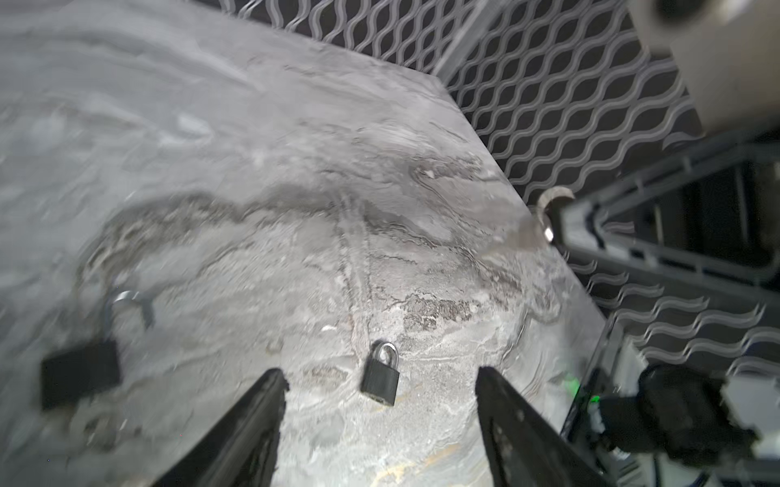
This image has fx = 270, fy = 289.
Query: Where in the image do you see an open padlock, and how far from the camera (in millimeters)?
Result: (x=79, y=371), 161 millimetres
